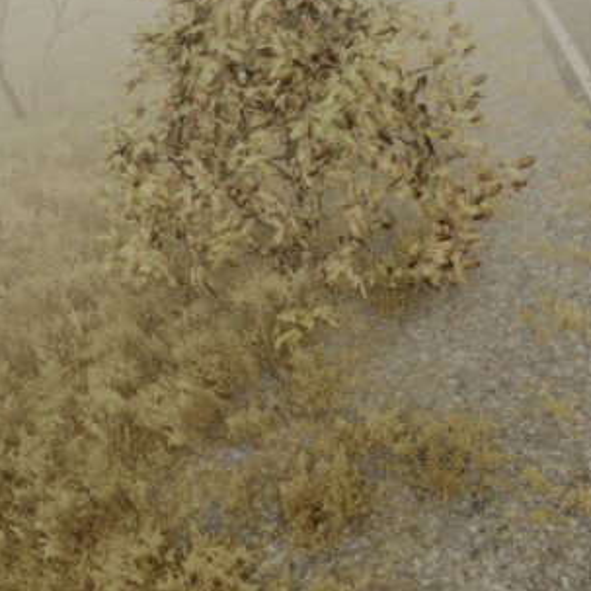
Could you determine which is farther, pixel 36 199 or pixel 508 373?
pixel 36 199

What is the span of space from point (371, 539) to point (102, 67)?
10463 mm

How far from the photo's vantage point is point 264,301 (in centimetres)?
501

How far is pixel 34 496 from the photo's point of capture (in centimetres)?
461

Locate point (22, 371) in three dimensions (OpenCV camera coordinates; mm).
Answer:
(-2543, 696, 5845)

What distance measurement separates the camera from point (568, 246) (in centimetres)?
570

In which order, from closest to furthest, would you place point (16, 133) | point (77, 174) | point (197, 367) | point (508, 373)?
point (508, 373) < point (197, 367) < point (77, 174) < point (16, 133)

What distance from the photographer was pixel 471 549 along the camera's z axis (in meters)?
3.71

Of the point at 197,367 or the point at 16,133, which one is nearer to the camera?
the point at 197,367

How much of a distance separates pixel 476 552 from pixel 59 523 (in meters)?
2.70

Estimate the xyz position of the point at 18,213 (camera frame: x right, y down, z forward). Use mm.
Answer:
(-3200, -961, 7163)

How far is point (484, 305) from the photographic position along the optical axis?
17.3ft

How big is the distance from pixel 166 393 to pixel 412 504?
2038 mm

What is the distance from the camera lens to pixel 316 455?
4374 mm

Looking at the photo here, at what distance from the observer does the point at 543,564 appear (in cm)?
358

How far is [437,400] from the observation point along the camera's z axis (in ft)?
15.0

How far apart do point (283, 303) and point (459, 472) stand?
1782mm

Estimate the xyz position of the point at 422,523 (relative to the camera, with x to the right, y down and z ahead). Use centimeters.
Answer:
(77, 138, 388)

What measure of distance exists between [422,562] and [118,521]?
2042 millimetres

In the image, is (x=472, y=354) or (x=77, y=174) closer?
(x=472, y=354)

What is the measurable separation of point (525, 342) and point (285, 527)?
232 cm

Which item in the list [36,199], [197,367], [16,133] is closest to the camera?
[197,367]

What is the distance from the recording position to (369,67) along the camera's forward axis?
386cm
